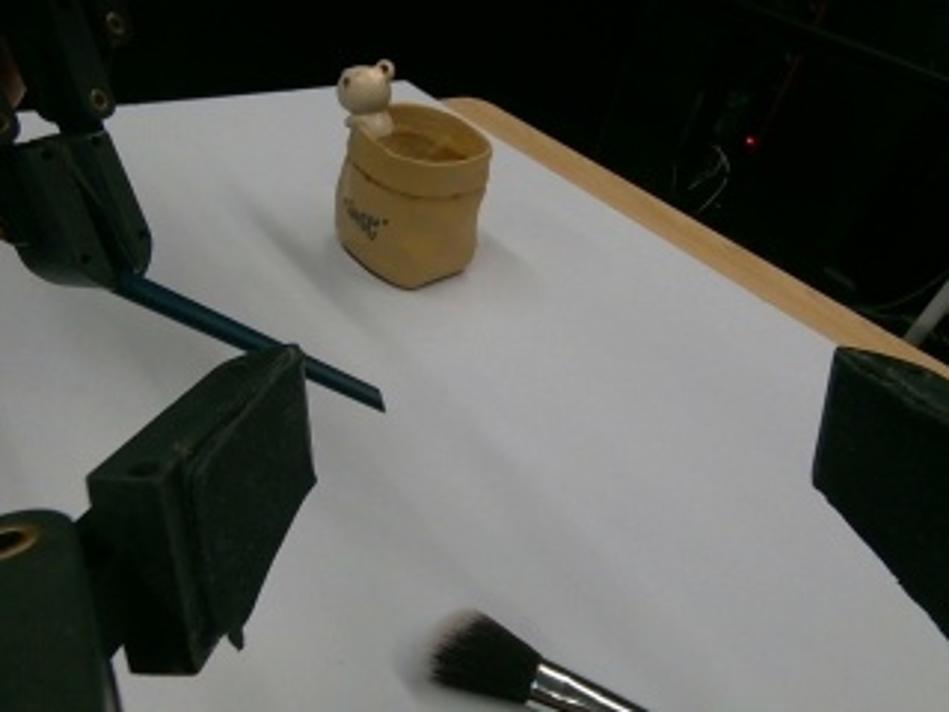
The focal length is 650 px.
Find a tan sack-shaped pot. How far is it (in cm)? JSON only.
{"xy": [413, 209], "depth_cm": 32.8}
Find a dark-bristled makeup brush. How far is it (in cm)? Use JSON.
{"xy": [487, 660], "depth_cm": 19.2}
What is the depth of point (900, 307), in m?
1.69
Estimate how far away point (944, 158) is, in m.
1.51
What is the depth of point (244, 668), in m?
0.19
